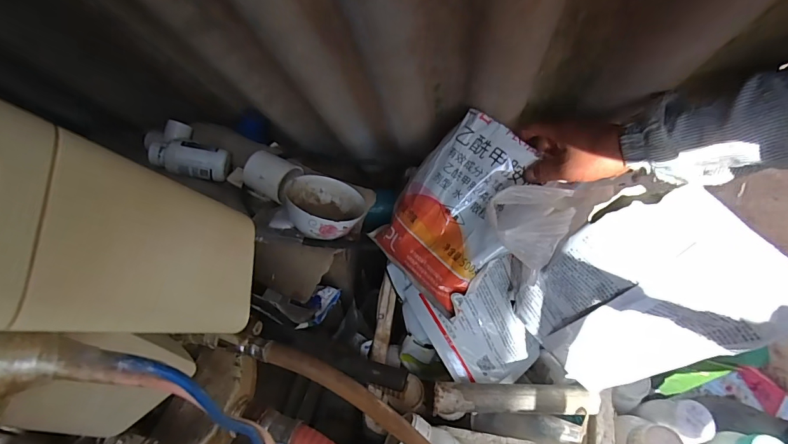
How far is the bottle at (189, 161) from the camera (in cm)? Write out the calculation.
Opposite edges: (148, 149), (229, 169)
True span ≈ 15.1 cm
Apparent span = sqrt((229 - 148)^2 + (169 - 149)^2) = 83 px
Focal length ≈ 410 px
Distance from the camera = focal length * true span / apparent span = 410 * 15.1 / 83 = 74.6 cm
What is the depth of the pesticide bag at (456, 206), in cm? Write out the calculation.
Opposite edges: (518, 137), (409, 274)
True span ≈ 22.4 cm
Apparent span = sqrt((518 - 409)^2 + (274 - 137)^2) = 175 px
Distance from the camera = focal length * true span / apparent span = 410 * 22.4 / 175 = 52.5 cm
